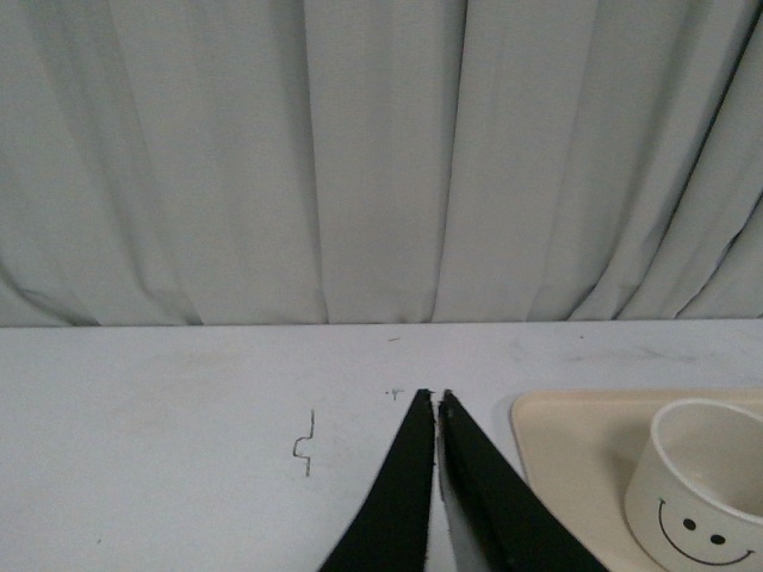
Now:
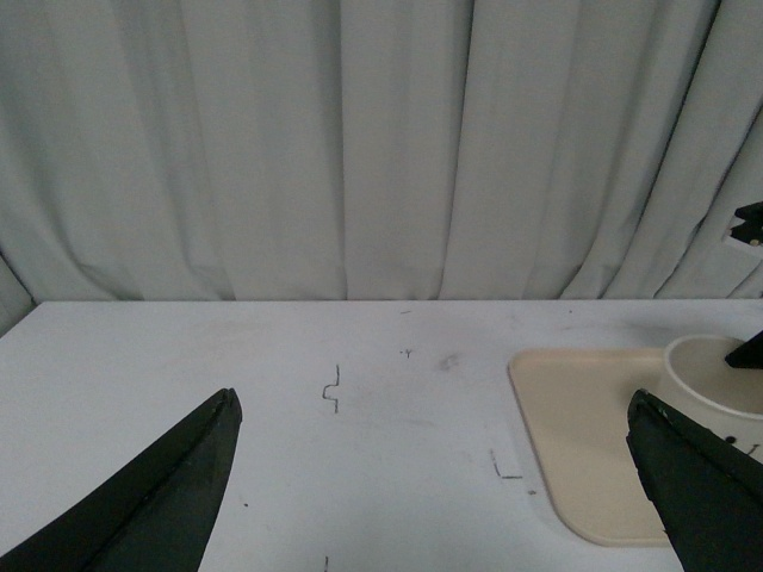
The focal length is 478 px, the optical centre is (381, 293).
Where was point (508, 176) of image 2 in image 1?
[511, 189]
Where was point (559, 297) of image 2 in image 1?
[569, 318]
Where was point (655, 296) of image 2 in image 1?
[677, 316]
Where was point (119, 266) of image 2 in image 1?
[66, 290]
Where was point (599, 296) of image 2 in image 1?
[614, 316]
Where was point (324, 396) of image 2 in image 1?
[295, 453]
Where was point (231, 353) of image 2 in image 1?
[192, 394]
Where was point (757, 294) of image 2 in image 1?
out of view
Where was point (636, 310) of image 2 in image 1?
[655, 334]
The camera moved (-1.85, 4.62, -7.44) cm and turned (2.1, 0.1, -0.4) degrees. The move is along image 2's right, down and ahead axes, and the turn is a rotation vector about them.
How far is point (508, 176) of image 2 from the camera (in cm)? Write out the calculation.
Same point in image 1: (511, 189)
Lens distortion: small
With the camera's turn undone = (511, 189) rotated by (-2.1, -0.1, 0.4) degrees = (510, 208)
Shift in y = 208 − 176 = 32 px
Pixels from centre = 208 − 293 = -85 px
Depth = (focal length × move down − pixels from centre × move ahead) ÷ shift = (478 × 4.62 − (-85) × (-7.44)) ÷ 32 = (2208.36 − 632.4) ÷ 32 = 1575.96 ÷ 32 = 49.2 cm
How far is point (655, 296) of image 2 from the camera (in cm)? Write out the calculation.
Same point in image 1: (677, 316)
Lens distortion: small
With the camera's turn undone = (677, 316) rotated by (-2.1, -0.1, 0.4) degrees = (676, 336)
Shift in y = 336 − 296 = 40 px
Pixels from centre = 336 − 293 = 43 px
Depth = (focal length × move down − pixels from centre × move ahead) ÷ shift = (478 × 4.62 − 43 × (-7.44)) ÷ 40 = (2208.36 − (-319.92)) ÷ 40 = 2528.28 ÷ 40 = 63.2 cm
